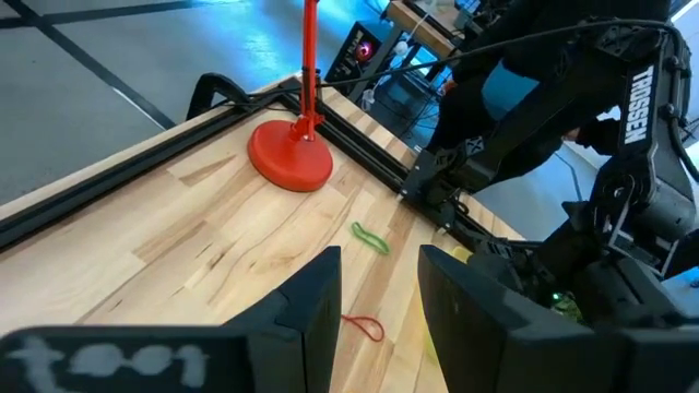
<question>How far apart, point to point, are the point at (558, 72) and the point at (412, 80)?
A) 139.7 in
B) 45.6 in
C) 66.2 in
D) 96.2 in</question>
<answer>D) 96.2 in</answer>
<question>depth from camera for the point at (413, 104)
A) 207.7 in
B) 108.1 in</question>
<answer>B) 108.1 in</answer>
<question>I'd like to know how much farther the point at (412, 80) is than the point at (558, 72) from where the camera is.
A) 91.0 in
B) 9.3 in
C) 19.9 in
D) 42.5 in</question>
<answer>A) 91.0 in</answer>
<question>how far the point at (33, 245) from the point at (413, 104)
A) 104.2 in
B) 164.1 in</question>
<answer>A) 104.2 in</answer>
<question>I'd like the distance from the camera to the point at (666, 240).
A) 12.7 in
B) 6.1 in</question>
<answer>A) 12.7 in</answer>
